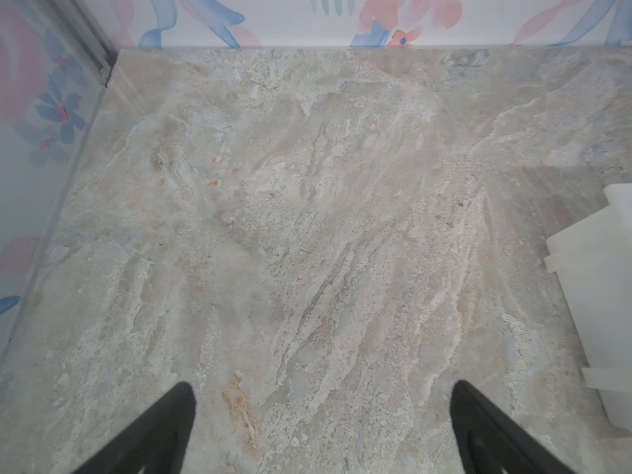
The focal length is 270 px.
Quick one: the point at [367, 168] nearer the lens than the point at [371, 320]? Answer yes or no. No.
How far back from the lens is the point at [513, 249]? Approximately 24.3 cm.
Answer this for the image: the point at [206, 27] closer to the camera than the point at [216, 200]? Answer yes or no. No.
